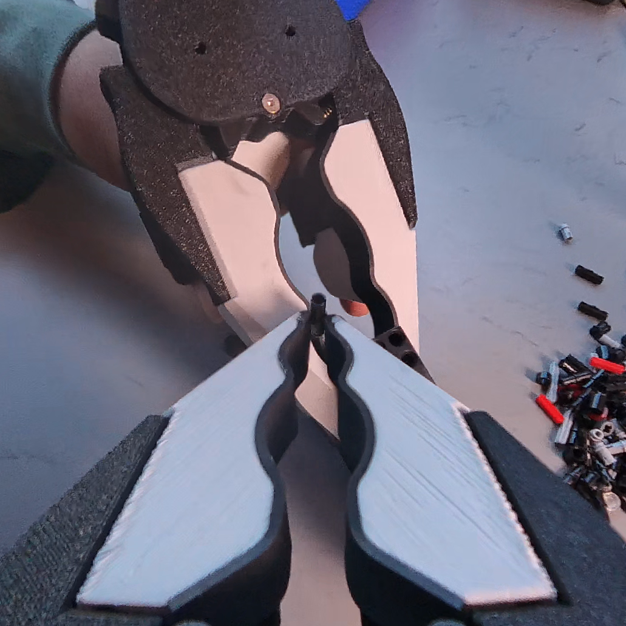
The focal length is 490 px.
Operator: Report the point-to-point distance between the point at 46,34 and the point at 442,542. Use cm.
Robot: 23.7 cm.
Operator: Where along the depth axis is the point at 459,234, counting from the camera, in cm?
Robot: 29.7 cm.
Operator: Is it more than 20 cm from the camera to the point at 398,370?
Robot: Nope.
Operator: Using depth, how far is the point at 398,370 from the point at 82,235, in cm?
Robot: 21.8 cm.
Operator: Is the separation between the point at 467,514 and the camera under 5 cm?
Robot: Nope.
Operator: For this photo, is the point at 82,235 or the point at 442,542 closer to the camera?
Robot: The point at 442,542.
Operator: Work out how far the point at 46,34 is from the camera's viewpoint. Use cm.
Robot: 21.1 cm.
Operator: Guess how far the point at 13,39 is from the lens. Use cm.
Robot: 21.4 cm.
